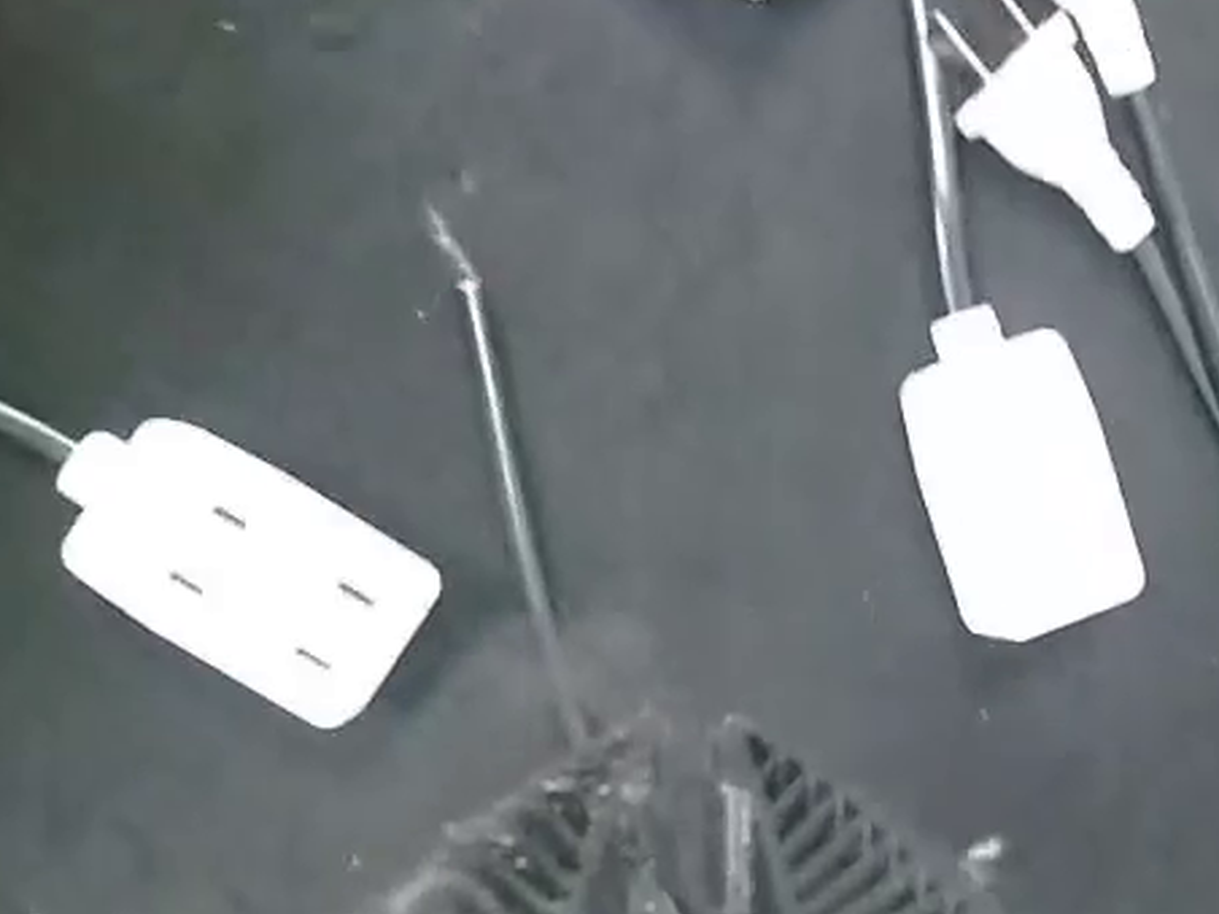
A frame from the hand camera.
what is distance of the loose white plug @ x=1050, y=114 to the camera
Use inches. That's 8.5 inches.
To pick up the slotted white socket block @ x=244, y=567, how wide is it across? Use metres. Maybe 0.031 metres.
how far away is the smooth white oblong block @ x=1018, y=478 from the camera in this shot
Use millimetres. It's about 219 millimetres away.
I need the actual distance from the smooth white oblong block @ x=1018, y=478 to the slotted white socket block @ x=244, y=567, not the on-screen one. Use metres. Approximately 0.130 metres.
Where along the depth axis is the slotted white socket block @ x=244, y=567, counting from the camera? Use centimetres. I'd estimate 18.9 centimetres.
